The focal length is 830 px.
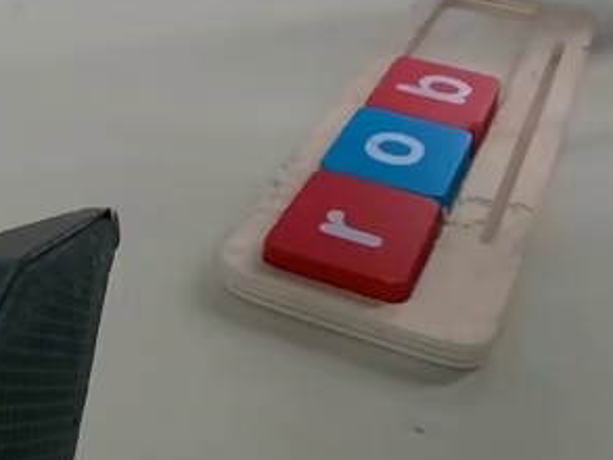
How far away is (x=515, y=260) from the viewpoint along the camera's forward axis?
6.47 inches

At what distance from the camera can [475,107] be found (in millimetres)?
202

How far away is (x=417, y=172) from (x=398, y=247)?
0.086 feet

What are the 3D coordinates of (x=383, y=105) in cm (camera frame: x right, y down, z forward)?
(1.9, -3.1, 20.1)

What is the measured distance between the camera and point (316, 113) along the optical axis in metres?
0.225

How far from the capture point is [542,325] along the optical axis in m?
0.164

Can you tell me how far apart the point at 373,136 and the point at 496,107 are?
43 millimetres

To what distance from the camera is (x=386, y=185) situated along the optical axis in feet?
0.571

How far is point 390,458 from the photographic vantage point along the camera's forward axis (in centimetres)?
13.7

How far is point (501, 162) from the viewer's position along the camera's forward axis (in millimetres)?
191

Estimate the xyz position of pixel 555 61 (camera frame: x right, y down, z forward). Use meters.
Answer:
(0.072, -0.049, 0.234)

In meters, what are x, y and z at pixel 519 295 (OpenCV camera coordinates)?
(0.044, 0.014, 0.170)

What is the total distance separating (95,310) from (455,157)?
109 mm

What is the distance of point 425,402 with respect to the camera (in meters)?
0.147

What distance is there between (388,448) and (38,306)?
3.10 inches

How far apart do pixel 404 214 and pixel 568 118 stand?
3.30 inches

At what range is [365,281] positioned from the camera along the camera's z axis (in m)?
0.153
